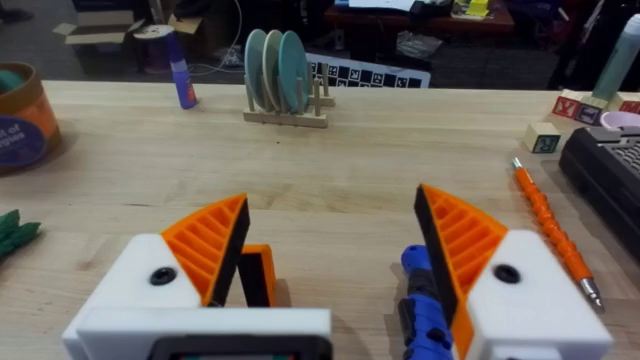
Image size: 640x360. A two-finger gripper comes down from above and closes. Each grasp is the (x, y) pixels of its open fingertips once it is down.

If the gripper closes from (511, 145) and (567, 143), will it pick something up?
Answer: Yes

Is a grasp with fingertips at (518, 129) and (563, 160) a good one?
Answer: No

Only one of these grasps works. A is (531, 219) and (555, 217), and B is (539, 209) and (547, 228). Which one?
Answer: A

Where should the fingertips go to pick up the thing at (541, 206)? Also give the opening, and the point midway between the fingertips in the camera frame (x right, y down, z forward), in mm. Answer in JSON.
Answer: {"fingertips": [[528, 224], [561, 224]], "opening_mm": 34, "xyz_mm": [231, 52, 384]}

